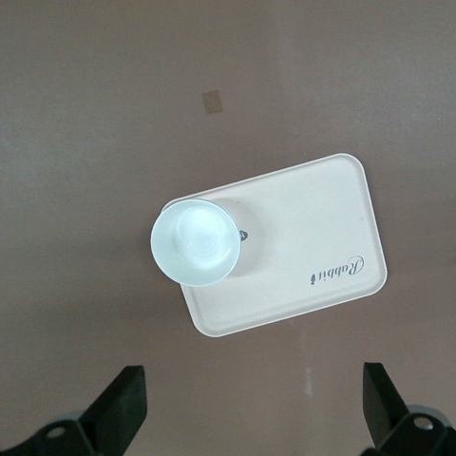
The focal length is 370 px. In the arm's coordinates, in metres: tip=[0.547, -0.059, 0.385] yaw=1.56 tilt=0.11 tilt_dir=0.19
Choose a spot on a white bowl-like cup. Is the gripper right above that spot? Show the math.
White bowl-like cup: at (196, 241)
Spot straight below the gripper: (266, 222)
Gap right in the image ~ -0.101 m
Gap up in the image ~ -0.022 m
Image right, in the arm's axes = (cos(yaw), sin(yaw)) = (cos(1.56), sin(1.56)) = (0.011, 1.000)
Image up, in the arm's axes = (-sin(yaw), cos(yaw)) = (-1.000, 0.011)
Move = gap right * image right + gap up * image up = -0.101 * (0.011, 1.000) + (-0.022) * (-1.000, 0.011) = (0.021, -0.101) m
Goal = tip + move = (0.547, -0.059) + (0.021, -0.101) = (0.568, -0.160) m
Length of the move = sqrt(0.021**2 + (-0.101)**2) = 0.103 m
Lined up (within 0.02 m)? 0.103 >= 0.02, so no
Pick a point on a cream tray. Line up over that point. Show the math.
Cream tray: at (338, 234)
Spot straight below the gripper: (266, 222)
Gap right in the image ~ 0.108 m
Gap up in the image ~ -0.021 m
Image right, in the arm's axes = (cos(yaw), sin(yaw)) = (cos(1.56), sin(1.56)) = (0.011, 1.000)
Image up, in the arm's axes = (-sin(yaw), cos(yaw)) = (-1.000, 0.011)
Move = gap right * image right + gap up * image up = 0.108 * (0.011, 1.000) + (-0.021) * (-1.000, 0.011) = (0.022, 0.108) m
Goal = tip + move = (0.547, -0.059) + (0.022, 0.108) = (0.569, 0.049) m
Length of the move = sqrt(0.022**2 + 0.108**2) = 0.110 m
Lined up to begin with (within 0.02 m)? 0.110 >= 0.02, so no
